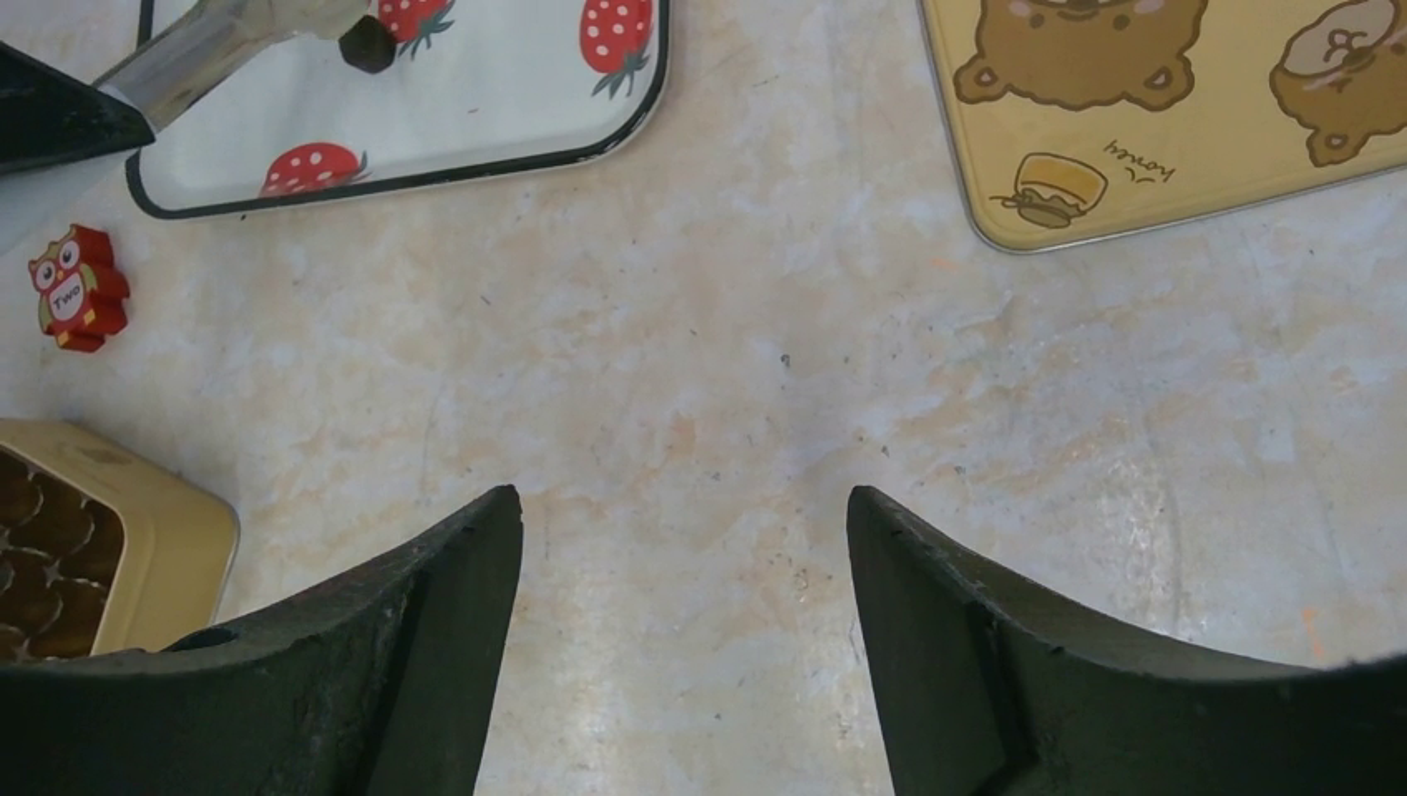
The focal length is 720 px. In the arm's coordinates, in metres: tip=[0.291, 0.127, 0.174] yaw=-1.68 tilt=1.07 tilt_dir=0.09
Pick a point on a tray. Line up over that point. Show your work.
Tray: at (1150, 111)
Going straight down, the gripper lands at: (822, 512)
Gap right in the picture ≈ 0.129 m
Gap up in the picture ≈ 0.145 m
Picture right, in the arm's axes = (cos(yaw), sin(yaw)) = (cos(-1.68), sin(-1.68)) = (-0.109, -0.994)
Picture up, in the arm's axes = (-sin(yaw), cos(yaw)) = (0.994, -0.109)
Move = gap right × picture right + gap up × picture up = 0.129 × (-0.109, -0.994) + 0.145 × (0.994, -0.109) = (0.130, -0.144) m
New position = tip + move = (0.291, 0.127) + (0.130, -0.144) = (0.421, -0.017) m
Distance to move = √(0.130² + (-0.144)²) = 0.194 m
Already lined up (within 0.02 m)? 0.194 ≥ 0.02, so no
